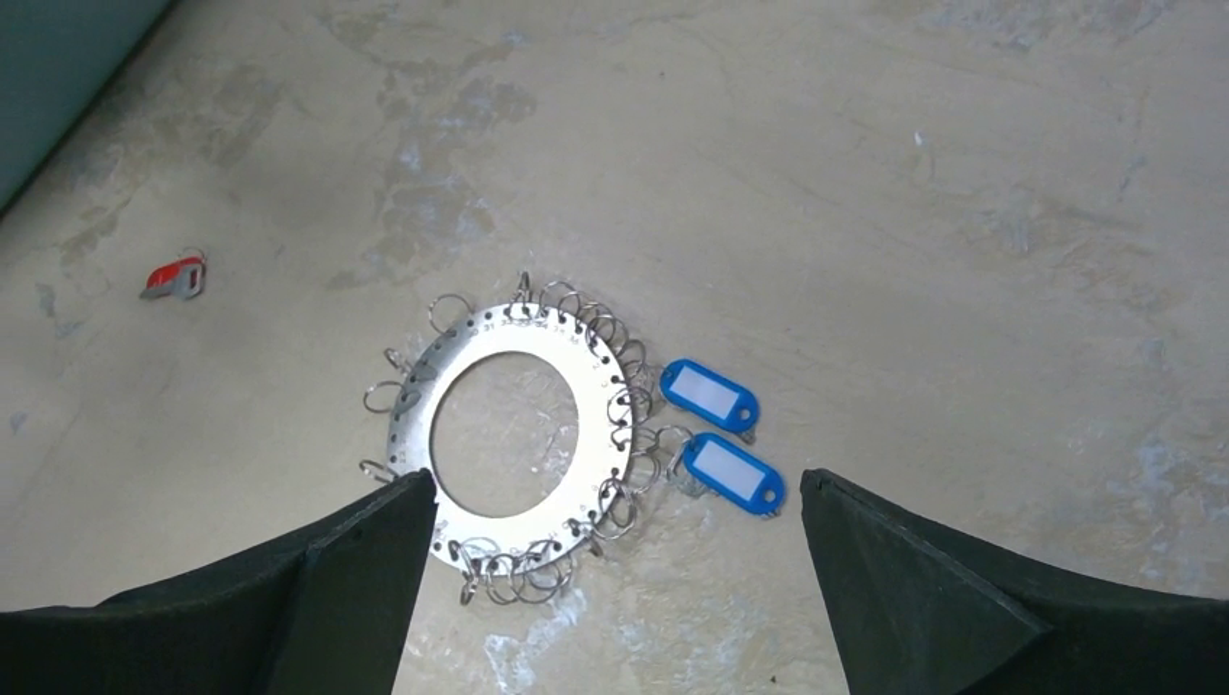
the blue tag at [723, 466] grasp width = 2.1 centimetres
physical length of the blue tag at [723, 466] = 4.9 centimetres
